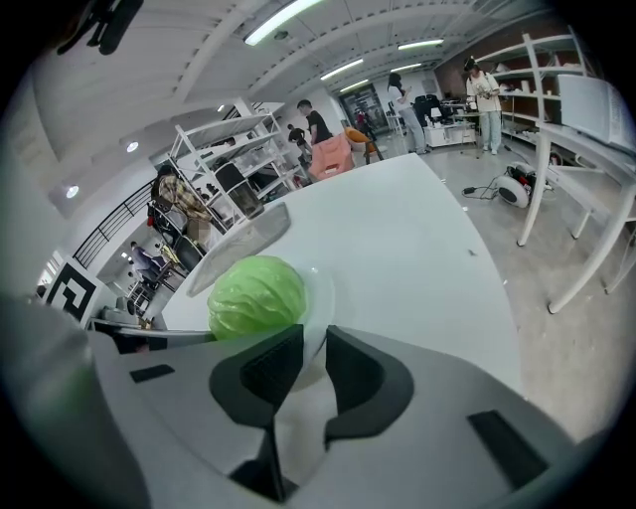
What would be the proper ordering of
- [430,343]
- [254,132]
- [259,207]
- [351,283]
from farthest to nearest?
[254,132], [259,207], [351,283], [430,343]

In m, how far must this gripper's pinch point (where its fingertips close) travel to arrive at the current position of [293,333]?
0.02

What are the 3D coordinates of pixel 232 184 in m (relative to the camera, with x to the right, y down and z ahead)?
(-0.302, -0.241, 0.469)

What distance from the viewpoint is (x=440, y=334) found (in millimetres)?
82

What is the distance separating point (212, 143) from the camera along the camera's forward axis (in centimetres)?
194.9

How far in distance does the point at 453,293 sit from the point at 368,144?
227.4cm

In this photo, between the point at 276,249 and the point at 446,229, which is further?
the point at 276,249

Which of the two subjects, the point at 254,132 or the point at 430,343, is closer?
the point at 430,343

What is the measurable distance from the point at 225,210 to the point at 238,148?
3.243ft

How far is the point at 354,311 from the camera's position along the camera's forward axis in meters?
0.13

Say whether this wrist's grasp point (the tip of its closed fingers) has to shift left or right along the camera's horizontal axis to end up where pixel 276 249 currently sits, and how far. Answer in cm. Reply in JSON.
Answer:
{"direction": "left", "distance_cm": 7.0}

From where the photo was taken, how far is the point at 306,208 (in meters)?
0.37

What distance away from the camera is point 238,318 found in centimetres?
10.5

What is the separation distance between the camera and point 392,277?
0.449 ft

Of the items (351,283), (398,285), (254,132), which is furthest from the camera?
(254,132)

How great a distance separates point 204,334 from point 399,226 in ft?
0.85

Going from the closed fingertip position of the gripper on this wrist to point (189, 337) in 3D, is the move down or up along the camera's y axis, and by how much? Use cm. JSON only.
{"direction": "down", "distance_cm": 2.9}

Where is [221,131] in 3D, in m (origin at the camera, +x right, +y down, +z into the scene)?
(-1.498, -1.891, 1.741)

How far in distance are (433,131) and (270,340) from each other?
3.66 meters

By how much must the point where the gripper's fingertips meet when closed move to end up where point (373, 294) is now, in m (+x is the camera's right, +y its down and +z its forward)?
(0.061, -0.012, 0.028)

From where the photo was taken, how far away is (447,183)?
4.382 ft

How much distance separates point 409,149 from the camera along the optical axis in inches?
100.22

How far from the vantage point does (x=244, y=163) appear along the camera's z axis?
2136 millimetres

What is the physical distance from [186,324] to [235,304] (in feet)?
0.96

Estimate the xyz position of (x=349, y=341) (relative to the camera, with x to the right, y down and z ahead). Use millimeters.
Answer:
(19, 53, 80)

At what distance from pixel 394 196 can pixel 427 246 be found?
13.3 centimetres

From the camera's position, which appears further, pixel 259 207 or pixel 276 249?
pixel 259 207
